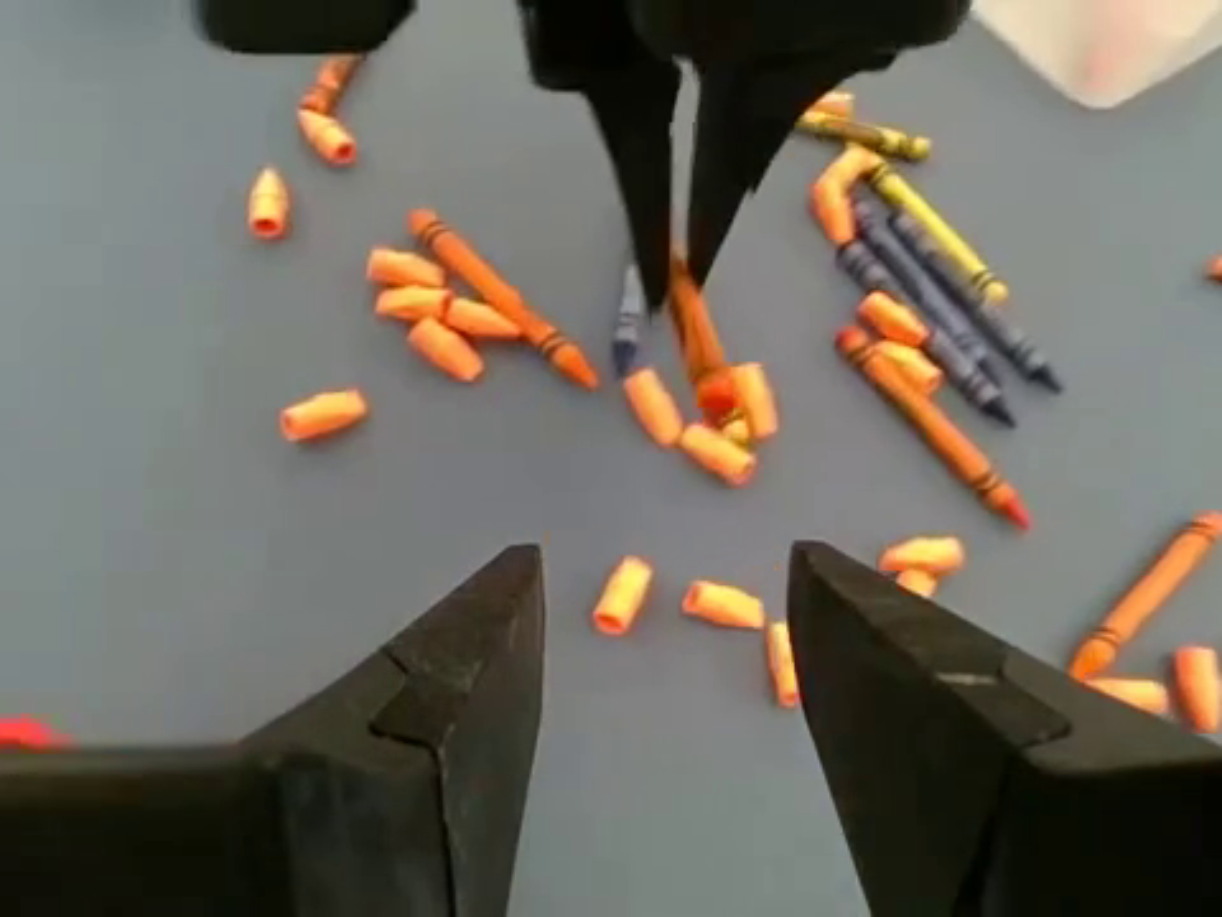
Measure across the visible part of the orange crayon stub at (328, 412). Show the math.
Real span: about 2.7 cm
Opposite edges: (281, 428), (365, 400)
Span in the image = sqrt((365 - 281)^2 + (428 - 400)^2) = 89 px
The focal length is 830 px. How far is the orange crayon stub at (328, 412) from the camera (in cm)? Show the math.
Distance from the camera = focal length * real span / span in the image = 830 * 2.7 / 89 = 25.2 cm
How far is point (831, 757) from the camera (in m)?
0.092
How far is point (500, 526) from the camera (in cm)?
25.5
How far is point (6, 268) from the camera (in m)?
0.270
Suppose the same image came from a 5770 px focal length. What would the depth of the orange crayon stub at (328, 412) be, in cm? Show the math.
Distance from the camera = focal length * real span / span in the image = 5770 * 2.7 / 89 = 175.0 cm
